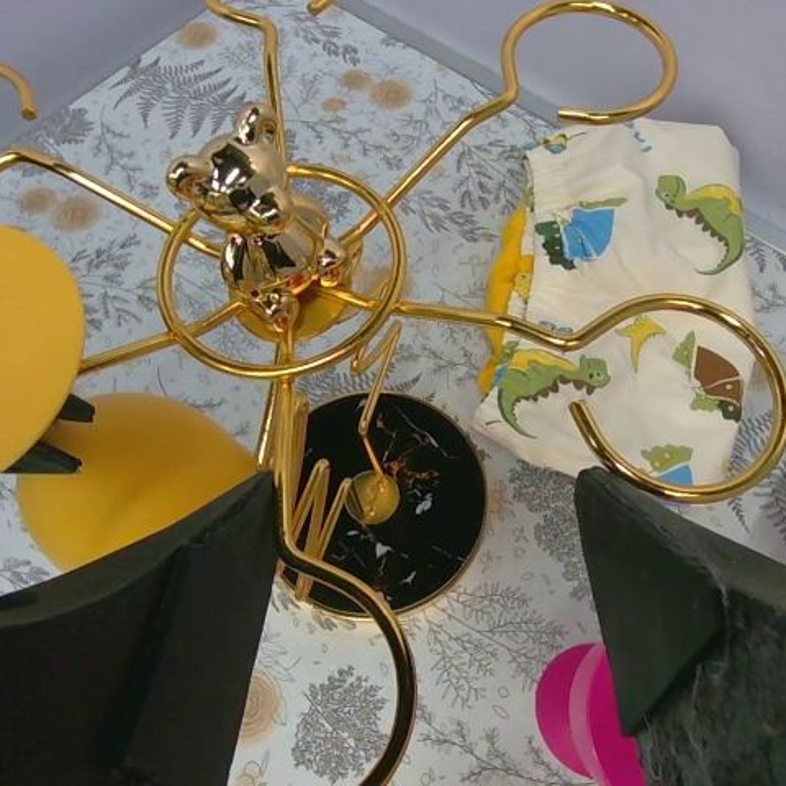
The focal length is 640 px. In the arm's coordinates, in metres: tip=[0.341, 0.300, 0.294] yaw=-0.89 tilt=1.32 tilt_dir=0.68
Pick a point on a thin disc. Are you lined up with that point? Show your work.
Thin disc: at (413, 555)
Going straight down, the gripper lands at: (438, 623)
Gap right in the picture ~ -0.015 m
Gap up in the picture ~ 0.038 m
Picture right, in the arm's axes = (cos(yaw), sin(yaw)) = (cos(-0.89), sin(-0.89)) = (0.629, -0.777)
Picture up, in the arm's axes = (-sin(yaw), cos(yaw)) = (0.777, 0.629)
Move = gap right * picture right + gap up * picture up = -0.015 * (0.629, -0.777) + 0.038 * (0.777, 0.629) = (0.020, 0.036) m
Goal = tip + move = (0.341, 0.300) + (0.020, 0.036) = (0.361, 0.336) m
Distance to move = sqrt(0.020**2 + 0.036**2) = 0.041 m
Lined up (within 0.02 m)? 0.041 >= 0.02, so no
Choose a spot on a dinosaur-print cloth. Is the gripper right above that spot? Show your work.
Dinosaur-print cloth: at (631, 212)
Going straight down, the gripper lands at: (438, 623)
Gap right in the picture ~ 0.141 m
Gap up in the picture ~ 0.279 m
Picture right, in the arm's axes = (cos(yaw), sin(yaw)) = (cos(-0.89), sin(-0.89)) = (0.629, -0.777)
Picture up, in the arm's axes = (-sin(yaw), cos(yaw)) = (0.777, 0.629)
Move = gap right * picture right + gap up * picture up = 0.141 * (0.629, -0.777) + 0.279 * (0.777, 0.629) = (0.305, 0.066) m
Goal = tip + move = (0.341, 0.300) + (0.305, 0.066) = (0.646, 0.366) m
Distance to move = sqrt(0.305**2 + 0.066**2) = 0.312 m
Lined up (within 0.02 m)? 0.312 >= 0.02, so no
